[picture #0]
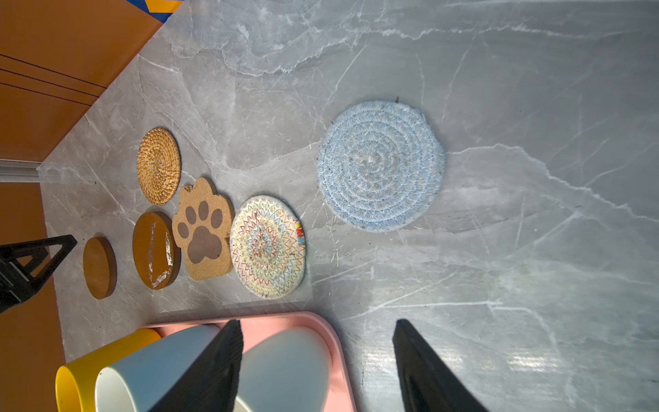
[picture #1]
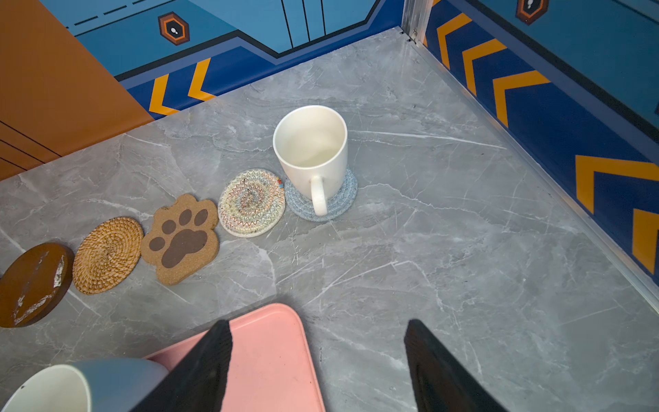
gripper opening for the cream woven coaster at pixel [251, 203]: 10.3 centimeters
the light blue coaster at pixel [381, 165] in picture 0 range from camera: 19.5 centimeters
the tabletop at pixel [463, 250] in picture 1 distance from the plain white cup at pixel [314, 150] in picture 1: 22.1 centimeters
